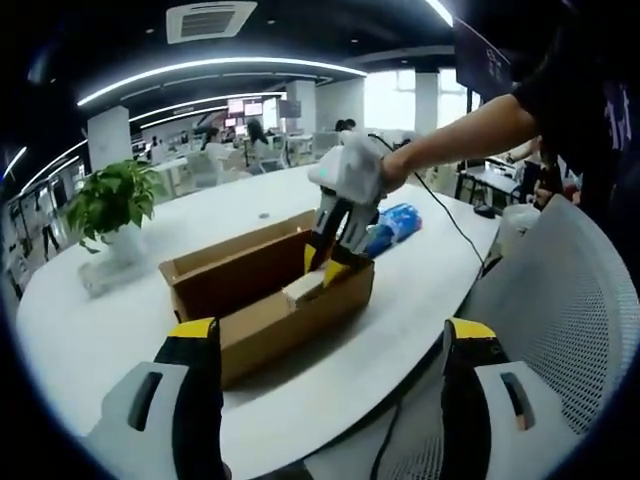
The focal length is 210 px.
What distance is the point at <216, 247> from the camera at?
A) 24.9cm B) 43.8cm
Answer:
B
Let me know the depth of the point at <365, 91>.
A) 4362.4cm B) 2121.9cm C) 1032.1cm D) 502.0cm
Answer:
D
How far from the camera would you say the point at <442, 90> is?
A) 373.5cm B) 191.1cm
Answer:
A
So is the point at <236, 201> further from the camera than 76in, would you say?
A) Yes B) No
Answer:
B
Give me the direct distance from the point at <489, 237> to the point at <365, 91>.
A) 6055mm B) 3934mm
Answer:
A
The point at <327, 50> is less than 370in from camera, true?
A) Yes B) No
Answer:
A
